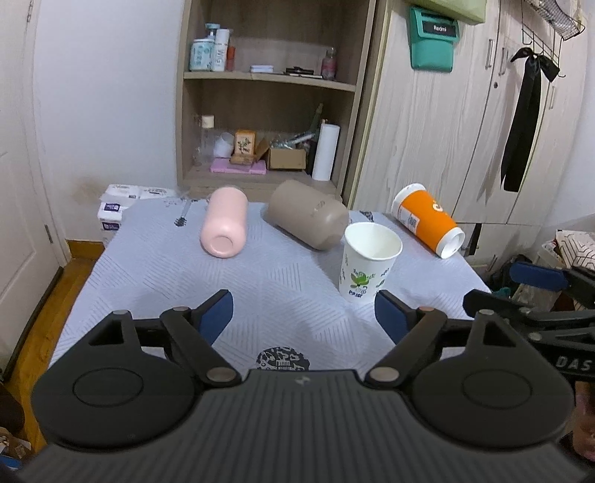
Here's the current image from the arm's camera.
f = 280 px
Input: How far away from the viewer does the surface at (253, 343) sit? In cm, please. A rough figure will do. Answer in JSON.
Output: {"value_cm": 26}
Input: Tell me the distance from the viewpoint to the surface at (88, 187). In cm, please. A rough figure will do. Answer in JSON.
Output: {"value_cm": 103}
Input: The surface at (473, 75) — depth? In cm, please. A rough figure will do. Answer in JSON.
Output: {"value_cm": 61}
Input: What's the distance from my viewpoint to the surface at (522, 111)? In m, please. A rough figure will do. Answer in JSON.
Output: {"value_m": 0.58}
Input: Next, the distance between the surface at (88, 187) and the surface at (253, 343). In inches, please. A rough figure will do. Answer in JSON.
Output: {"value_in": 50}
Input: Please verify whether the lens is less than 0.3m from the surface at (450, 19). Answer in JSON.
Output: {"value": false}
